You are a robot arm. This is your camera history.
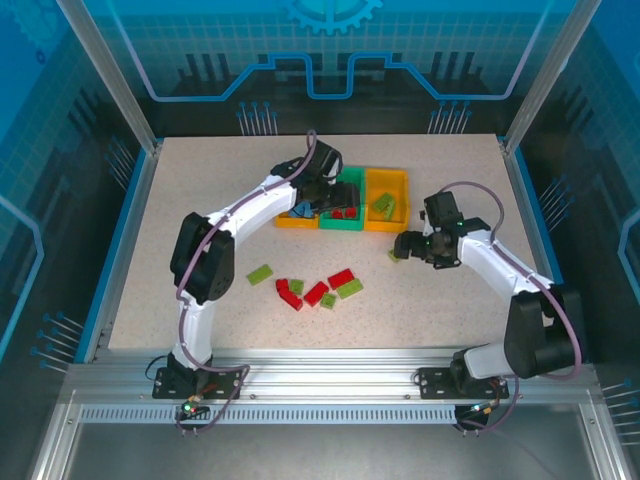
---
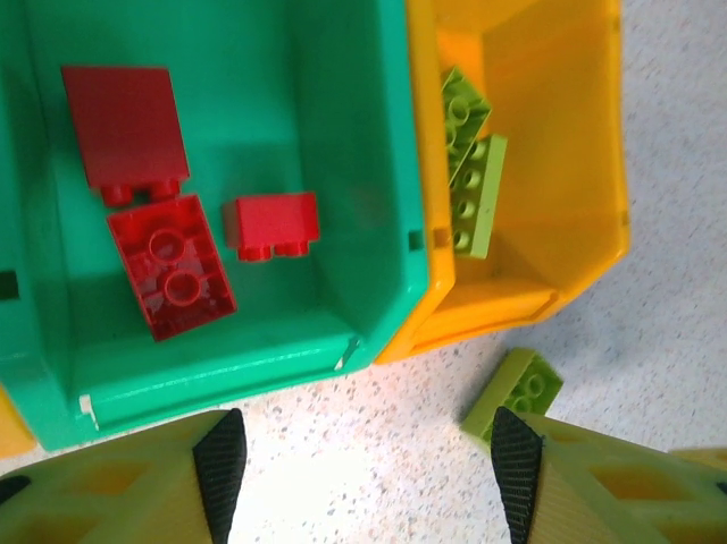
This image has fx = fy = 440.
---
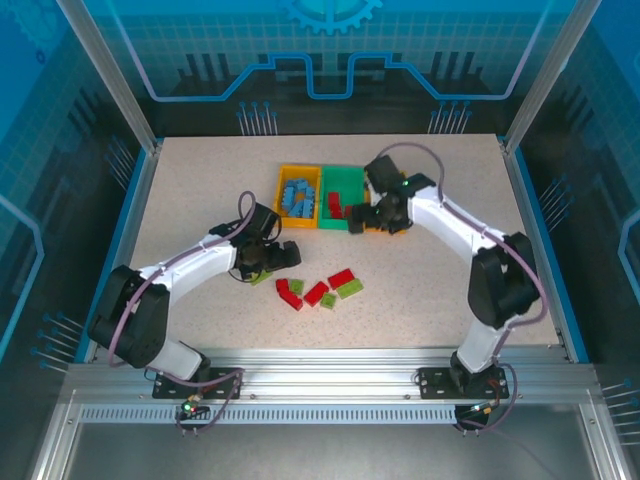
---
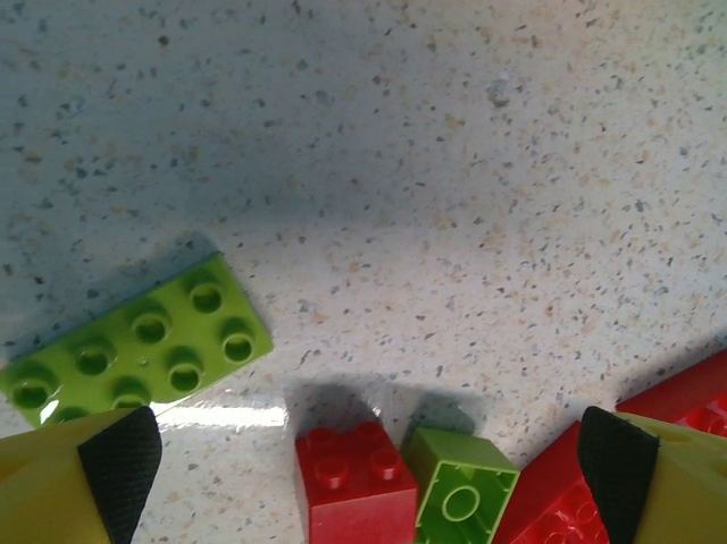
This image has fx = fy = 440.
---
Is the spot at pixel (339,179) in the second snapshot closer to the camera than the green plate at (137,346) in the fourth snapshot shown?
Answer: no
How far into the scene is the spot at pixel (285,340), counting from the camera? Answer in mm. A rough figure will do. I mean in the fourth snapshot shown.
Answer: 137
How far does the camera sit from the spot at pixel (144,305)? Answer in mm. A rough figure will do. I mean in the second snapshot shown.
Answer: 154
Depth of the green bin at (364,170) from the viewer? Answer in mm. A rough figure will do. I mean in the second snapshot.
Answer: 162
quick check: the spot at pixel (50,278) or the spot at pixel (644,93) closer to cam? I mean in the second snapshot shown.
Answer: spot at pixel (50,278)
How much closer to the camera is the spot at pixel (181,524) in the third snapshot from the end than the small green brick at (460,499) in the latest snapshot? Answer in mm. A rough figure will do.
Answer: 83
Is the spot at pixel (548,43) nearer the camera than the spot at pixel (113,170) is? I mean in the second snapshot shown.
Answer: no
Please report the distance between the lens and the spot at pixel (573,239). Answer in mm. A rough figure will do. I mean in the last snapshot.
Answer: 159
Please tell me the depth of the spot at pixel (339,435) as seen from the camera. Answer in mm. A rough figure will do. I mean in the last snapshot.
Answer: 146
